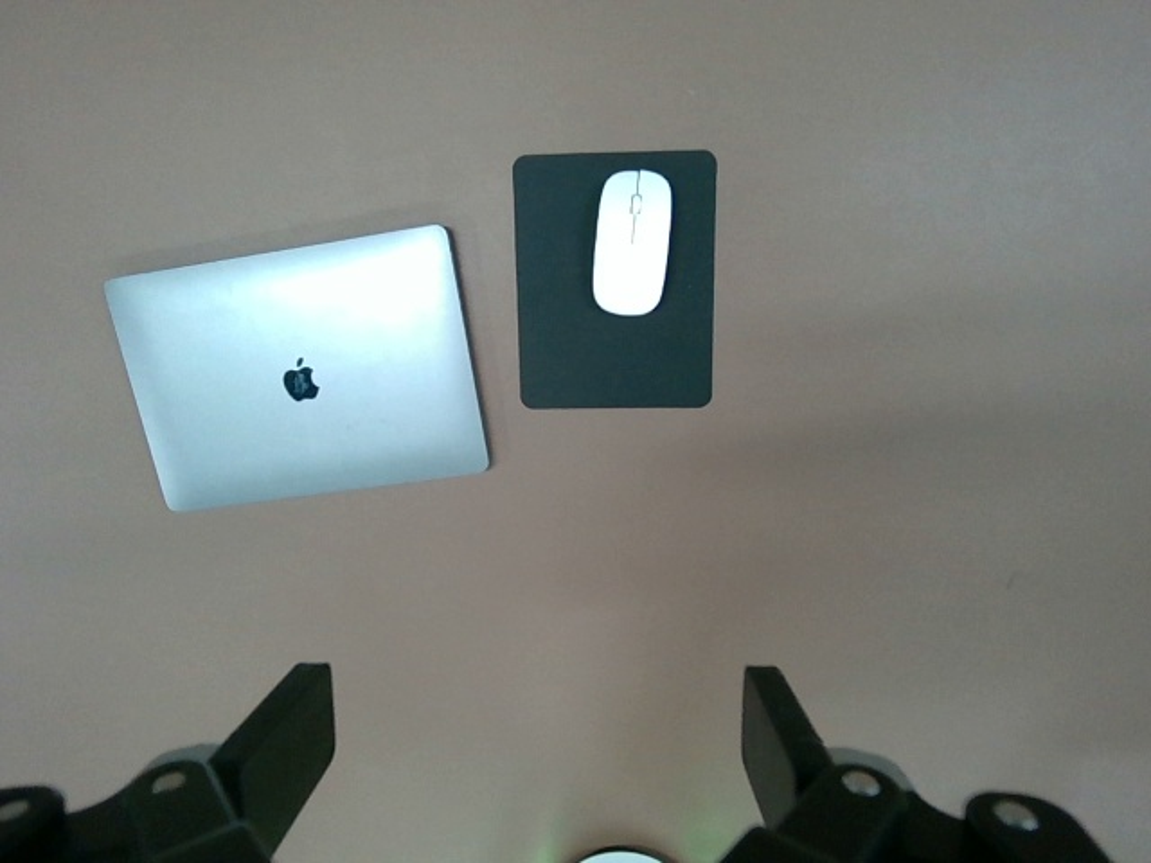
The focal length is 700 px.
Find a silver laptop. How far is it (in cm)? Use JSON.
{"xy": [294, 373], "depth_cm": 60.1}
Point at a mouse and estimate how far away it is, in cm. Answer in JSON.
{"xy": [633, 225], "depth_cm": 55.1}
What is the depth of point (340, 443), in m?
0.614
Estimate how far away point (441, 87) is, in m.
0.552
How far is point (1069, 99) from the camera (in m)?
0.533
